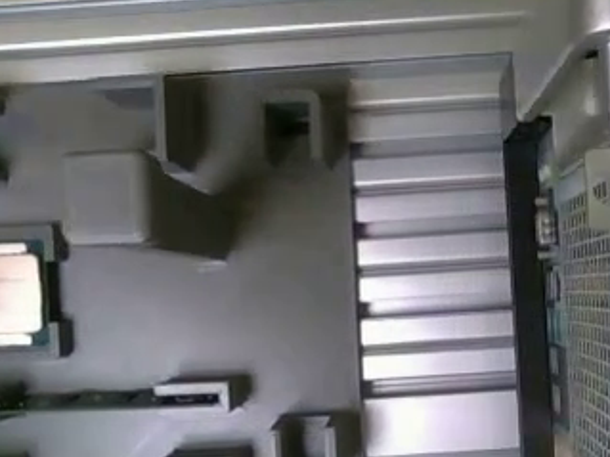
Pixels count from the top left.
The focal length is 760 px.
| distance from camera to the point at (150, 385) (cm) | 37.1 |
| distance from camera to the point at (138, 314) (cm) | 37.5 |
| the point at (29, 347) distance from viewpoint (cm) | 36.8 |
